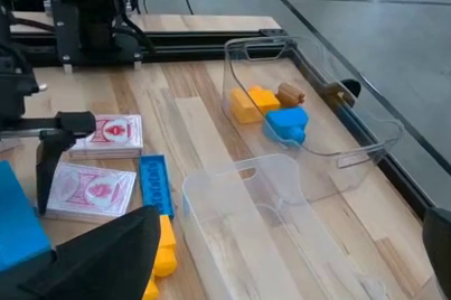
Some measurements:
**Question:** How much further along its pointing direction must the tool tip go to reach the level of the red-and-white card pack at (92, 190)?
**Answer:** Approximately 28 cm.

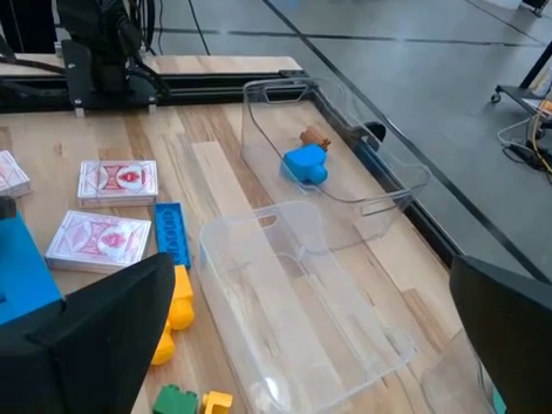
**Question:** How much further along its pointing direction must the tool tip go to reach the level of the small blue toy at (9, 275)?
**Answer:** Approximately 21 cm.

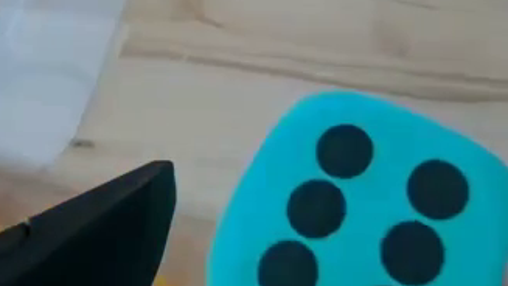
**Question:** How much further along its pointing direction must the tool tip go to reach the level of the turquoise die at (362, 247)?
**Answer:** Approximately 2 cm.

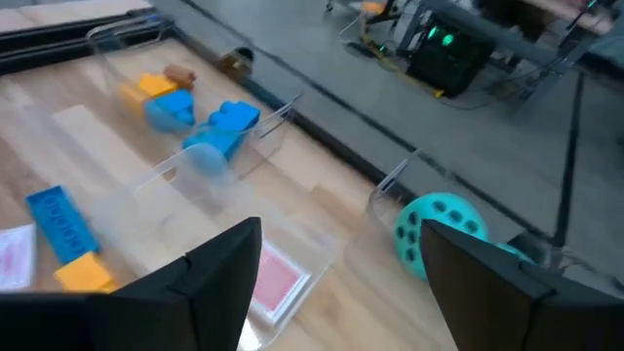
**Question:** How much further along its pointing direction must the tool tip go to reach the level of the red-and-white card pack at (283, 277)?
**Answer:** Approximately 21 cm.

